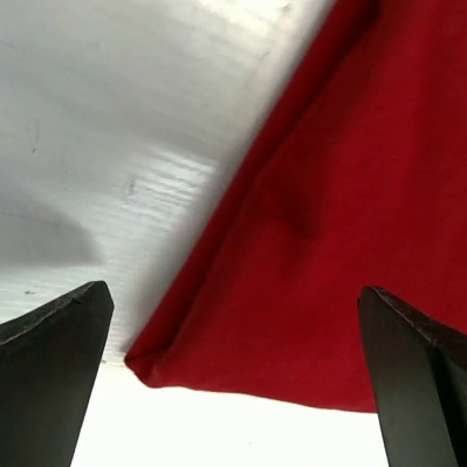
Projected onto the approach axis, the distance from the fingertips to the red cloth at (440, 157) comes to 2 inches.
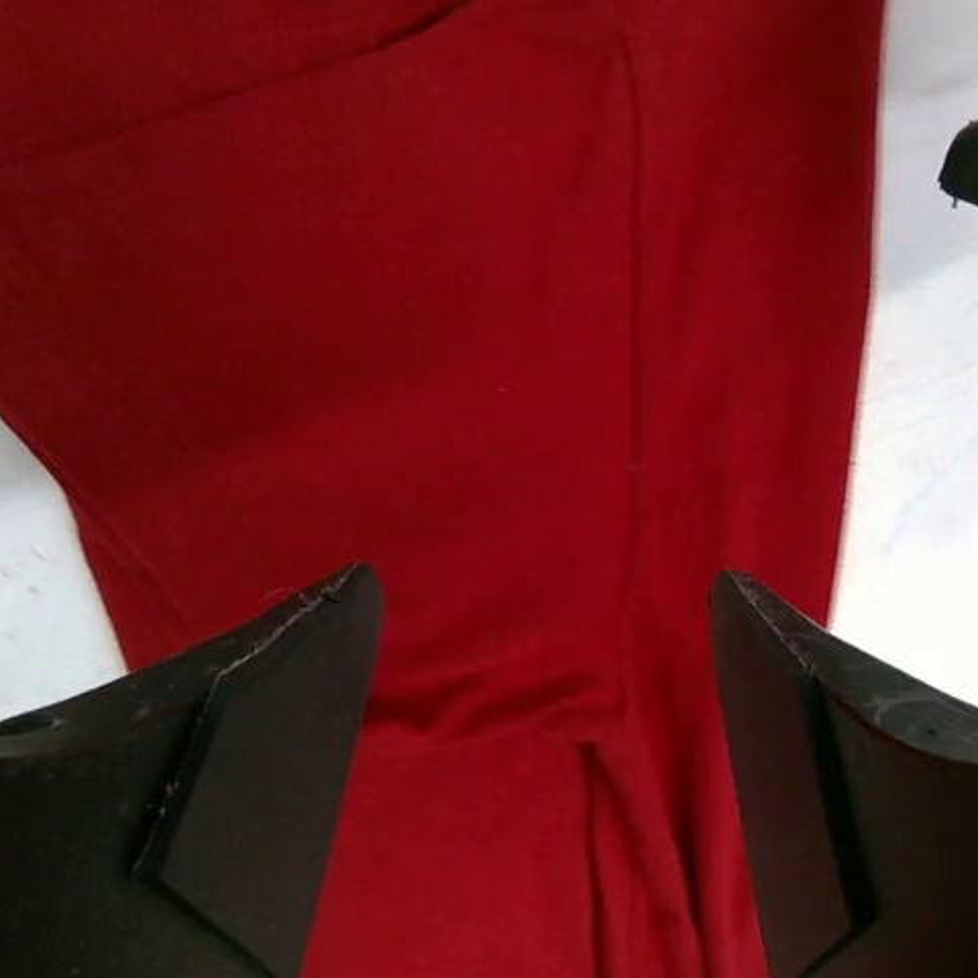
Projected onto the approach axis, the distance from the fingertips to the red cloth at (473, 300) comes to 4 inches.
